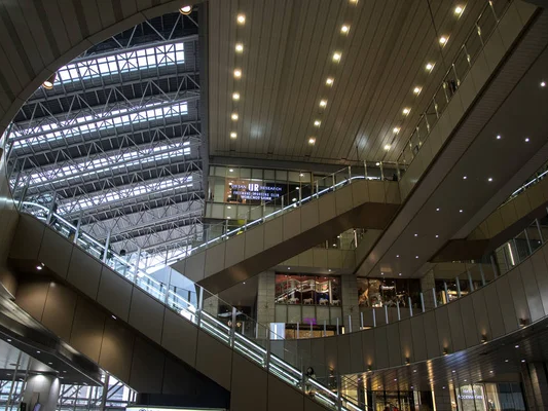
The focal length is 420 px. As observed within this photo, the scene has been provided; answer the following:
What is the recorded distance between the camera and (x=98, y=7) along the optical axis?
5.02 meters

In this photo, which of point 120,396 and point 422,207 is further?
point 120,396

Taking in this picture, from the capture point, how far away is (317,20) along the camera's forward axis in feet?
54.0

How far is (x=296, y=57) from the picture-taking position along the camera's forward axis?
18.3m

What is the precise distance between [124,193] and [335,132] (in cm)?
2338

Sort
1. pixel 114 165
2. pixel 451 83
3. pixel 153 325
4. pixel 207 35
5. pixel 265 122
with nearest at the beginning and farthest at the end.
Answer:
pixel 153 325 → pixel 451 83 → pixel 207 35 → pixel 265 122 → pixel 114 165

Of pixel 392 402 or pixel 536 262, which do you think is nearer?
pixel 536 262

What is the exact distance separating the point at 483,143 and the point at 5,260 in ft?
47.1

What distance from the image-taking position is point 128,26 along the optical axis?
5.59 metres

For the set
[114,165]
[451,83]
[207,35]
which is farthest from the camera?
[114,165]

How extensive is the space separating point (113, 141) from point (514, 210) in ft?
86.5

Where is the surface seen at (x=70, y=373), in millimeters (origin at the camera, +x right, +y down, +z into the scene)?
(-10631, 8775, 21901)

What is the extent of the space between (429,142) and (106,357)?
1310cm

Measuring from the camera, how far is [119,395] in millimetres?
32287

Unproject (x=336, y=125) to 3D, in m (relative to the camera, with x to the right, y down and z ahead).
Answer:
(3.43, -4.37, 23.27)

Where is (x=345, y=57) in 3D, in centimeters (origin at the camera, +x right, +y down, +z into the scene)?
(311, -643, 1837)

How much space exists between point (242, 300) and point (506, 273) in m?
19.6

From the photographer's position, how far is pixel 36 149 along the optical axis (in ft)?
98.4

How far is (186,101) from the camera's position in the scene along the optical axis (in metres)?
27.4

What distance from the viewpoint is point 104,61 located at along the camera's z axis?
24.4 m

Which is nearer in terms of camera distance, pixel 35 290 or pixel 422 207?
pixel 35 290

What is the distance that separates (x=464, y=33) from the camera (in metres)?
17.3

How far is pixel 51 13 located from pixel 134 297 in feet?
28.2
